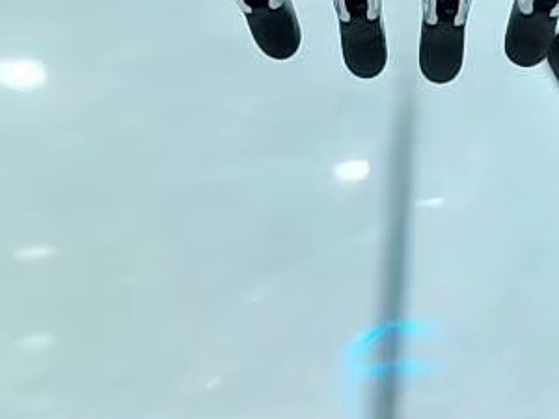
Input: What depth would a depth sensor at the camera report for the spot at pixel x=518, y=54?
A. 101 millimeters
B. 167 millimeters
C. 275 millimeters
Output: B
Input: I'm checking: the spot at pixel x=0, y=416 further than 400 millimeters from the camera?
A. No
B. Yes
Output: A
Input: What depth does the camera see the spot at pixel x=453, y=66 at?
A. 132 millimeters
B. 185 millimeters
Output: B
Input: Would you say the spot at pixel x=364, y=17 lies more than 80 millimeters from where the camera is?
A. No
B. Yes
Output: B
